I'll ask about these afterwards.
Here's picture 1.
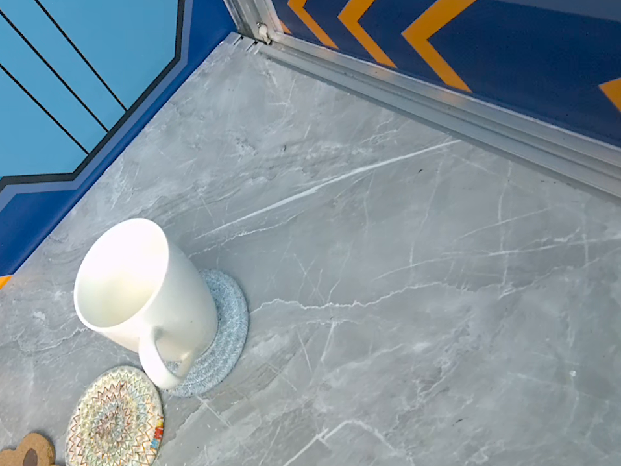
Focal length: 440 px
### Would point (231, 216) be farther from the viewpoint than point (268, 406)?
yes

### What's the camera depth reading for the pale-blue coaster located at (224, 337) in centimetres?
35

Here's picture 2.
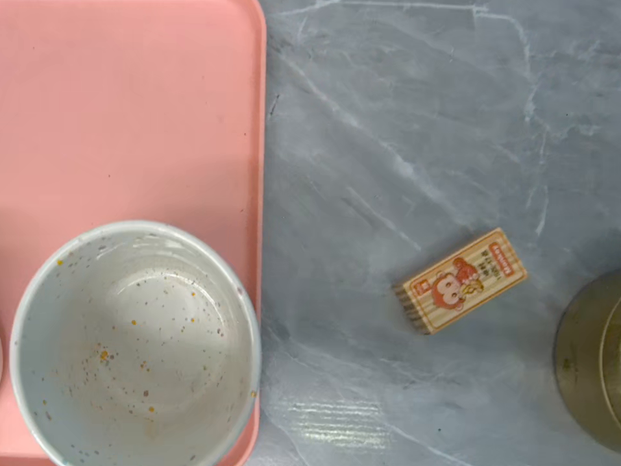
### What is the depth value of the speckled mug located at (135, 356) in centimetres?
22

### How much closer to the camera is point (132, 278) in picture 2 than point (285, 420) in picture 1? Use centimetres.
9

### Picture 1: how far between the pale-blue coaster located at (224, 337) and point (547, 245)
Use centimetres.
23

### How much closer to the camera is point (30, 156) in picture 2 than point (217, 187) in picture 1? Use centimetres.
21

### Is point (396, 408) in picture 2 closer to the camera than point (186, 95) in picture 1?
yes

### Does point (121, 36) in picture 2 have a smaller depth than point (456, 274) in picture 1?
yes

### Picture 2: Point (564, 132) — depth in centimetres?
30

